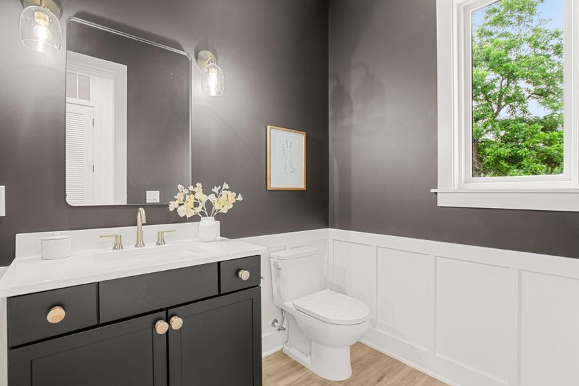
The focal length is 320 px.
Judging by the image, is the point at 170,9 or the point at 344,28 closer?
the point at 170,9

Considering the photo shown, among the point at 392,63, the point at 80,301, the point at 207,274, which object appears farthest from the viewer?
the point at 392,63

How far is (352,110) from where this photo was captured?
8.00ft

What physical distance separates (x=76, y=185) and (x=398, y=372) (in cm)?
213

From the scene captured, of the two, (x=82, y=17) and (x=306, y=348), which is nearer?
(x=82, y=17)

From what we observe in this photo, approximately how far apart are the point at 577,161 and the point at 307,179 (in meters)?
1.59

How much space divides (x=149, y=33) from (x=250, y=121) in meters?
0.75

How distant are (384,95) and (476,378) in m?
1.84

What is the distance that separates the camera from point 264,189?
222 cm

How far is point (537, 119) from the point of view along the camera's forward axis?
164 cm

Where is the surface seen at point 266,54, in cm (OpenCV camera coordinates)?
(-16, -98, 223)

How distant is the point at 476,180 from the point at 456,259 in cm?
49

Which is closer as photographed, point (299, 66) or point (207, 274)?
point (207, 274)

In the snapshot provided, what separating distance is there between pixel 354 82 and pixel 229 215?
139 centimetres

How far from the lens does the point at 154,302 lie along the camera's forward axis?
123 centimetres

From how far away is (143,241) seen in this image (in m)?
1.67

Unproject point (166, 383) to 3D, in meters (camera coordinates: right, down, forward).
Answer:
(-0.48, 0.75, 1.26)

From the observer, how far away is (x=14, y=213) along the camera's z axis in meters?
1.38

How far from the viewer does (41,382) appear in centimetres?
102

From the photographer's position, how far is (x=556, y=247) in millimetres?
1507

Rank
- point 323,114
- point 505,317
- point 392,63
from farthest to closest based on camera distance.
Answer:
point 323,114 > point 392,63 > point 505,317

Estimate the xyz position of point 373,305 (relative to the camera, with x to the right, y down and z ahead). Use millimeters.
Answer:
(620, 828, 2313)

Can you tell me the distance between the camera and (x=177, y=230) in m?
1.79
